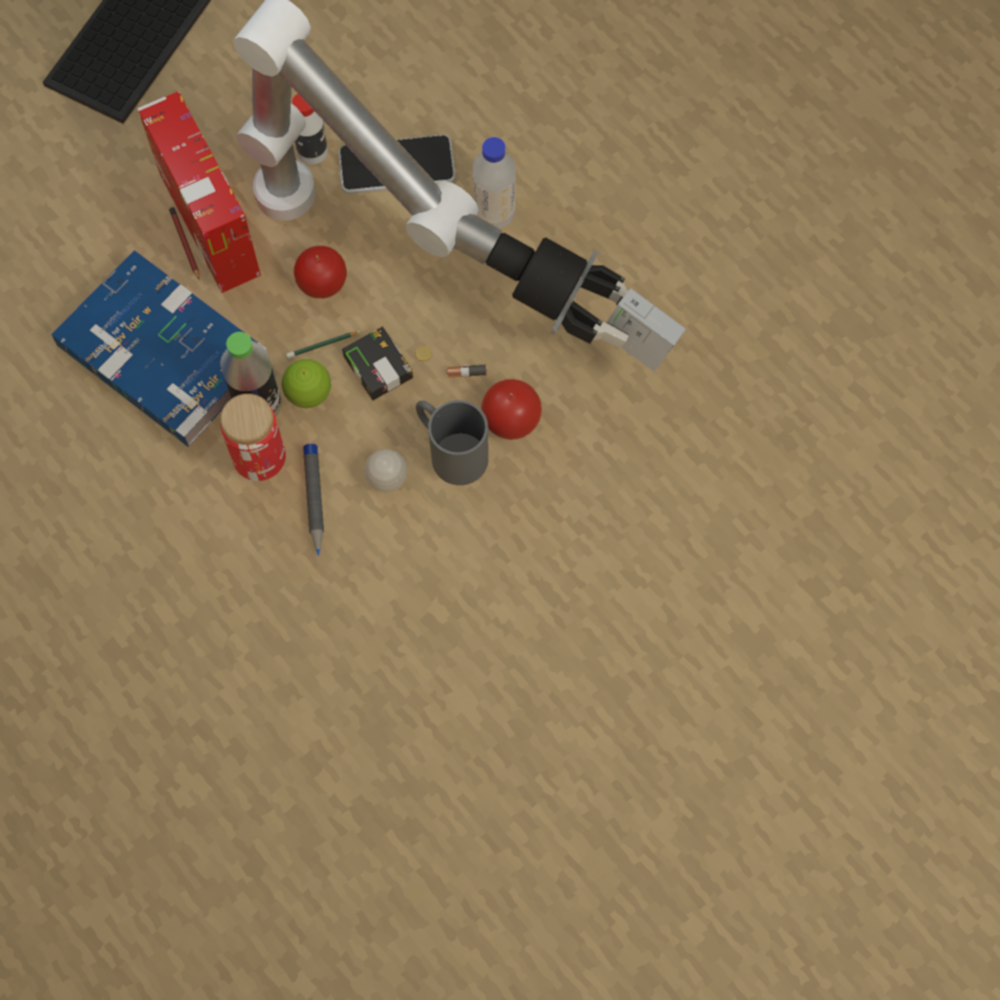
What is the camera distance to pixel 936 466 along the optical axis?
234.7 cm

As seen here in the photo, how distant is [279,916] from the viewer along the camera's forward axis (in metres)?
2.147

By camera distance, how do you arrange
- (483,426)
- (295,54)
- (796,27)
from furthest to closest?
(796,27) → (483,426) → (295,54)

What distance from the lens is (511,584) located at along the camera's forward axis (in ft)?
7.522

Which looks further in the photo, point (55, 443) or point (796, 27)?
point (796, 27)

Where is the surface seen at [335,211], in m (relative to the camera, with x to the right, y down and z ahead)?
(-0.221, -0.388, 2.486)

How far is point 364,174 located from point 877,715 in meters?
0.984

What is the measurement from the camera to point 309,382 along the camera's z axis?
2332 mm

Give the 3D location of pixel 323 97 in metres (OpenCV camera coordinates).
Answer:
(-0.204, -0.465, 2.132)

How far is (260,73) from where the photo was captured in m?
2.169

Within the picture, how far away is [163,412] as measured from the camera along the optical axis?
2.344 meters

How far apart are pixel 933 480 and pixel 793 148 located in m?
0.510

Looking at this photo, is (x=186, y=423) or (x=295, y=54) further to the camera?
(x=186, y=423)

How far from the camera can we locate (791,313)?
2426 mm

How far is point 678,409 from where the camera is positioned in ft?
7.800

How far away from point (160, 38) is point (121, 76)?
0.079m

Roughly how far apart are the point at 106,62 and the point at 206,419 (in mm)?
563
